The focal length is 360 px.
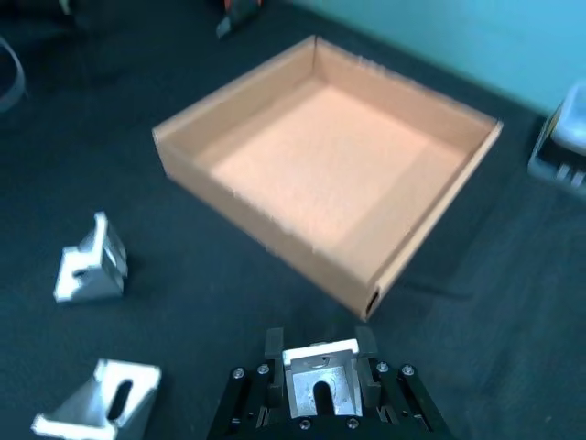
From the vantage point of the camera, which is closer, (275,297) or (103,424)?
(103,424)

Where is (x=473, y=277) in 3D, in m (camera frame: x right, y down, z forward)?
(0.132, 0.041, 0.260)

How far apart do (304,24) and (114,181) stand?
331 mm

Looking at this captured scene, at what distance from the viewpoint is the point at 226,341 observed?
0.724 feet

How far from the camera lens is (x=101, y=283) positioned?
0.218m

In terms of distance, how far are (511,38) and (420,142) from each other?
0.421 m

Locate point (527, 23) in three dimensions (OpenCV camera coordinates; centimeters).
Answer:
(37.6, -31.5, 57.0)

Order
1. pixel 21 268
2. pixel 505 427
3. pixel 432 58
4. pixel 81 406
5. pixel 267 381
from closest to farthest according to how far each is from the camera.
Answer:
pixel 267 381, pixel 81 406, pixel 505 427, pixel 21 268, pixel 432 58

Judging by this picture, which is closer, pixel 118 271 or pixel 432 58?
pixel 118 271

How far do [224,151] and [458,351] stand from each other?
236mm

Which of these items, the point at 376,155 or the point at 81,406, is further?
the point at 376,155

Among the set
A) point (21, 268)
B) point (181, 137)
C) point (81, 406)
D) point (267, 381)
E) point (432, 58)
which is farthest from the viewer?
point (432, 58)

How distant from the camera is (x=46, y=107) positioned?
1.117 ft

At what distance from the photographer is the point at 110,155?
12.14 inches

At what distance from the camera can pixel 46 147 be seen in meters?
0.310

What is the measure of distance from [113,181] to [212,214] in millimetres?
89

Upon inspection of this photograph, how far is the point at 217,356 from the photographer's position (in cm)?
21.5

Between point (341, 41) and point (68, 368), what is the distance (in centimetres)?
43.8

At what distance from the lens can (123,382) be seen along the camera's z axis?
0.652ft

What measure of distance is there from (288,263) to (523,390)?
164 mm

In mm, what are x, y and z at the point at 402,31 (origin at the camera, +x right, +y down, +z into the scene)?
(220, -378, 715)

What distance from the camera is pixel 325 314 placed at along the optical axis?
0.771 ft

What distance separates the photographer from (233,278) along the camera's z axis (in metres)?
0.246
